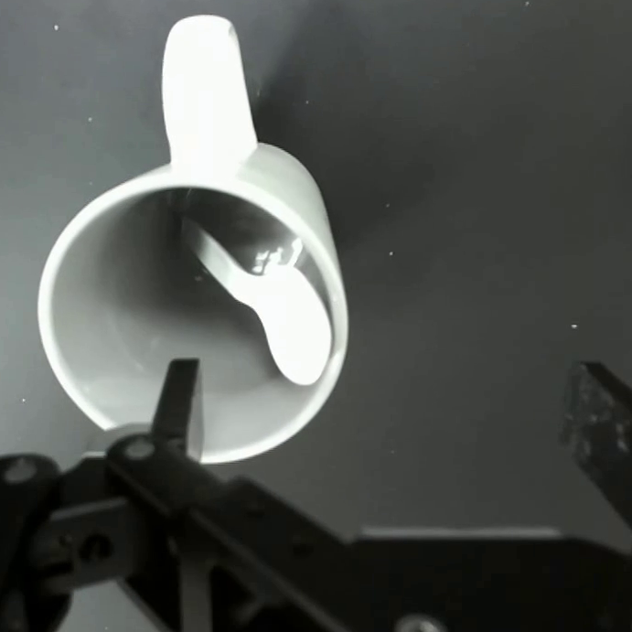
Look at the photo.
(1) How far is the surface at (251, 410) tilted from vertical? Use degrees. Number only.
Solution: 3
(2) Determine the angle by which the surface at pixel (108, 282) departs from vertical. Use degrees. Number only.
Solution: 0
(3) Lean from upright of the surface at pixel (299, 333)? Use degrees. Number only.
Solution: 33
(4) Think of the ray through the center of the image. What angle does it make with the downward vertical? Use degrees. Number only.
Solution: 23
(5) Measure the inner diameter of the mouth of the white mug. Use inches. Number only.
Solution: 3.1
